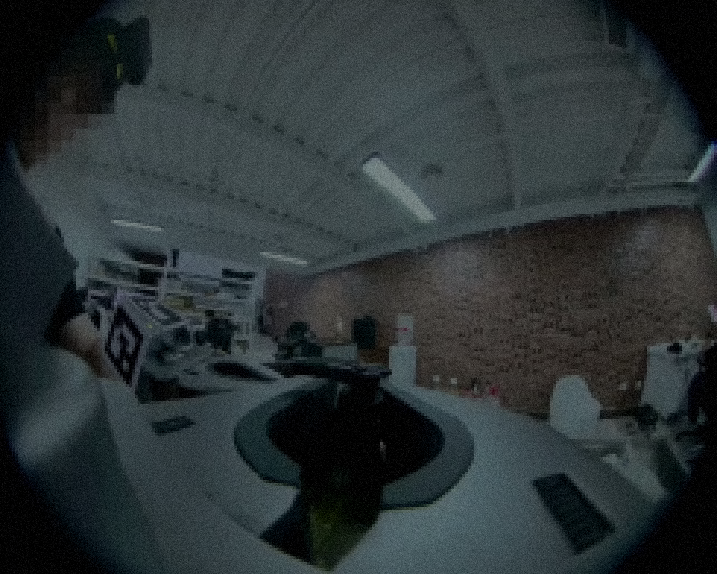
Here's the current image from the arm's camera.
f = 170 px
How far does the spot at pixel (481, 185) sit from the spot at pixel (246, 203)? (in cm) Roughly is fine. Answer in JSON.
{"answer_cm": 437}
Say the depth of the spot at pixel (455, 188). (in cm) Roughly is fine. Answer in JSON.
{"answer_cm": 231}
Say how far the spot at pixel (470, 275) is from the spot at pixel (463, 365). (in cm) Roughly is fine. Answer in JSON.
{"answer_cm": 162}
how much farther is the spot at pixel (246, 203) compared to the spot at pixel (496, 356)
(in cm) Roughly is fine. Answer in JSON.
{"answer_cm": 78}
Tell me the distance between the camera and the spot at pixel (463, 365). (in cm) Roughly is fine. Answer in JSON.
{"answer_cm": 251}
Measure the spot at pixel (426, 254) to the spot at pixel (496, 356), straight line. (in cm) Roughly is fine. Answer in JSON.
{"answer_cm": 233}
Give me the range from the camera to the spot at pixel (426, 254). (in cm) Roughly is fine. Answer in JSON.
{"answer_cm": 335}
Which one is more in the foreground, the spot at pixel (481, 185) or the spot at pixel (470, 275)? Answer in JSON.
{"answer": "spot at pixel (481, 185)"}
